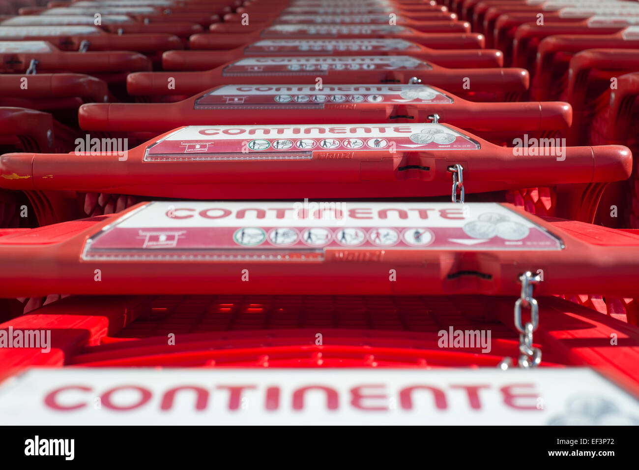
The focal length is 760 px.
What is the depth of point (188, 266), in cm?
60.8
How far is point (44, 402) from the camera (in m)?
0.509
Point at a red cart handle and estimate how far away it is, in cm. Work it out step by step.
Location: (327, 111)
Opposite edges: (78, 115), (568, 111)
Size in the image = √((568 - 78)² + (115 - 111)²) = 490 px
True size ≈ 60.6 cm
Depth = focal length × true size / size in the image = 760 × 60.6 / 490 = 94.0 cm
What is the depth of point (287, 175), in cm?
77.4
